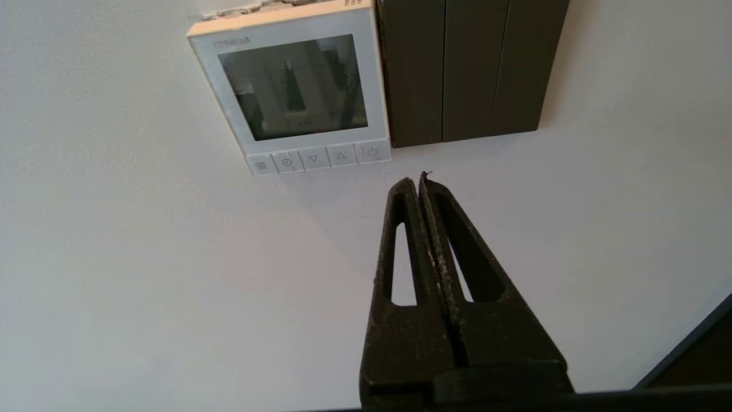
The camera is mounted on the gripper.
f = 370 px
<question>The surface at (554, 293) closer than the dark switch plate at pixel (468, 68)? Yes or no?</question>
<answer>no</answer>
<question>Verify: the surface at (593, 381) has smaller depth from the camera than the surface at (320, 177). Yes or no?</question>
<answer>no</answer>
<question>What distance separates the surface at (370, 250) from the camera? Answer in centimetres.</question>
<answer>29.6 centimeters</answer>
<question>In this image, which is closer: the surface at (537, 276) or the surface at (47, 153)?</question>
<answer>the surface at (47, 153)</answer>
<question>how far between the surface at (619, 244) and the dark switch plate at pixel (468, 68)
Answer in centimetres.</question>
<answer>21.5 centimeters</answer>
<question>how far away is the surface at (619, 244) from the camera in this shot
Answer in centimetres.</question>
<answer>30.0 centimeters</answer>
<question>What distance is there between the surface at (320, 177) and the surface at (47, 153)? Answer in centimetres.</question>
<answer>17.0 centimeters</answer>
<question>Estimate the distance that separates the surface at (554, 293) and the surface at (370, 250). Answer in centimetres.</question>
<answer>18.4 centimeters</answer>
